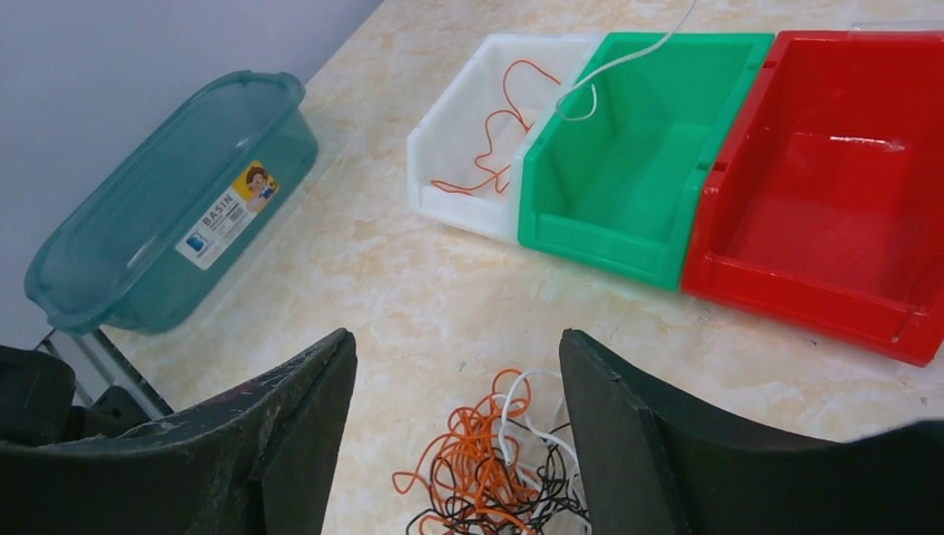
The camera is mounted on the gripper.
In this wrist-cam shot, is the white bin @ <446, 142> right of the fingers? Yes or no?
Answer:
no
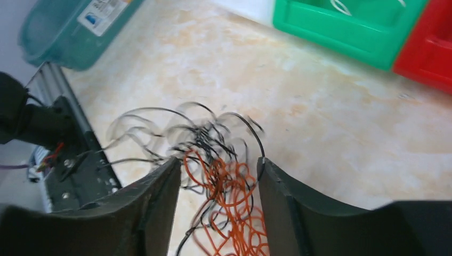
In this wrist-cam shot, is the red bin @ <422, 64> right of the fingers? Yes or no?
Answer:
yes
